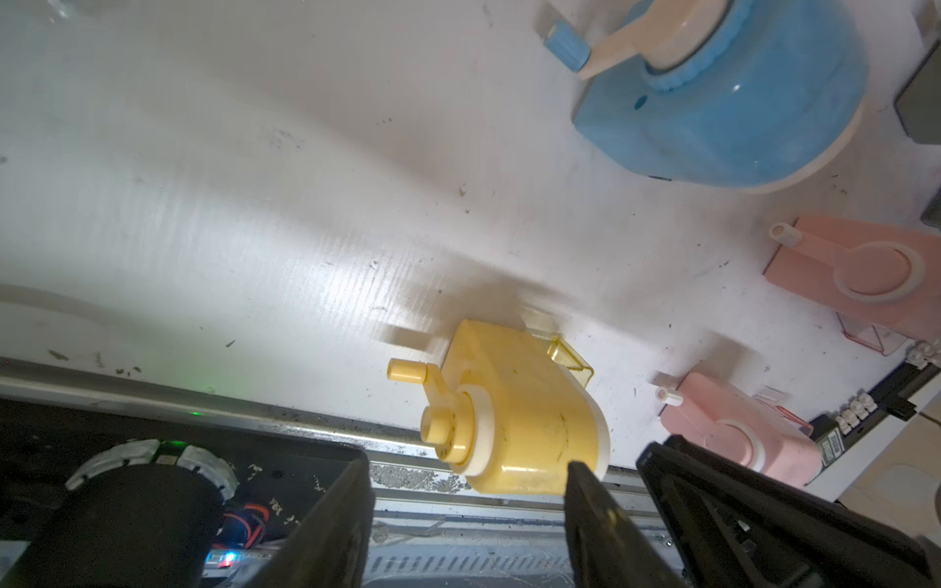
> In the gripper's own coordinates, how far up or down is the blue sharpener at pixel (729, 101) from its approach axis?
up: 9.2 centimeters
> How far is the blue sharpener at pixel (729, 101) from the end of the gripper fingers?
13.3 centimeters
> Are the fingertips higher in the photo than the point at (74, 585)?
yes
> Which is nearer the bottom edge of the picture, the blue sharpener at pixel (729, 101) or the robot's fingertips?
the robot's fingertips
